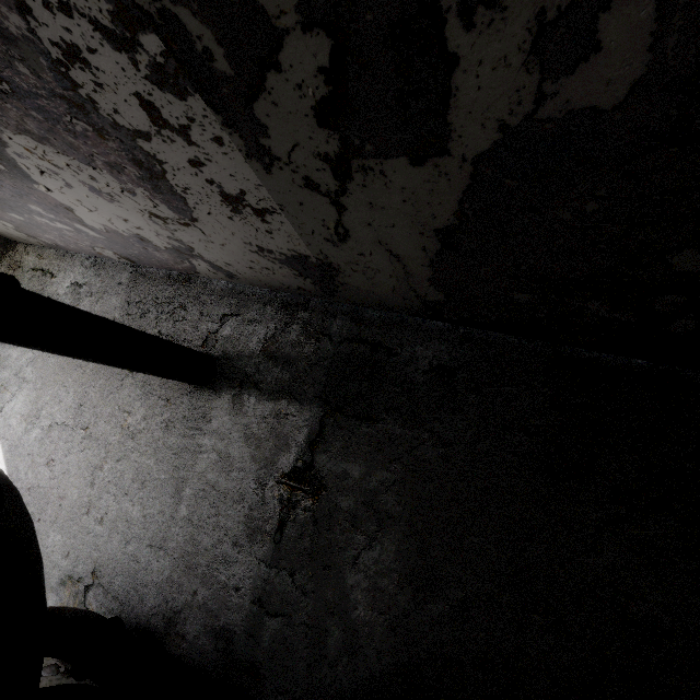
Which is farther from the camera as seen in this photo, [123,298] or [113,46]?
[123,298]

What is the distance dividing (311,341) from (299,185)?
3220mm

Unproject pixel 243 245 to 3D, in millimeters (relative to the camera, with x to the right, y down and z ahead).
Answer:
(-1438, -1408, 4719)

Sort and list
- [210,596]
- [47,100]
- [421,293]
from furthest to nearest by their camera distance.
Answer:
[210,596] > [421,293] > [47,100]

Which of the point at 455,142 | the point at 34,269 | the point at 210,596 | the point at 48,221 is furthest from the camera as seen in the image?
the point at 34,269

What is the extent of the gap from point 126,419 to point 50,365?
244 cm

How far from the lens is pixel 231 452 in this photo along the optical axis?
5848 mm

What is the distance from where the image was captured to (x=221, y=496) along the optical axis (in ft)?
18.7

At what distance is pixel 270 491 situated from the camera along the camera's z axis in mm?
5520

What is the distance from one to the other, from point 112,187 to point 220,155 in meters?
2.10

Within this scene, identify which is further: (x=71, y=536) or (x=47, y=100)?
(x=71, y=536)

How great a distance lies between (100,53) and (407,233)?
2.51m

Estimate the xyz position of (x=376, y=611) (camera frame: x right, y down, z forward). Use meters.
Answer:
(0.36, 3.56, 4.75)

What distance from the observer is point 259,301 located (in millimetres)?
6426

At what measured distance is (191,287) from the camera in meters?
6.90

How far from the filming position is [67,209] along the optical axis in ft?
17.4

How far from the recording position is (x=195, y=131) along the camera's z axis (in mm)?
2723

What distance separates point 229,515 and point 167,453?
1612 millimetres

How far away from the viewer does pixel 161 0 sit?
70.7 inches

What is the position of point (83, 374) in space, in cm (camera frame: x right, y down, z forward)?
(-537, 50, 705)

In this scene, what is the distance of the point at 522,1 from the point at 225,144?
85.7 inches

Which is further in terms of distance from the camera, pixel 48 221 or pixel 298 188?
pixel 48 221

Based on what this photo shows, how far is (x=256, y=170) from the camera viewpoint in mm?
2980
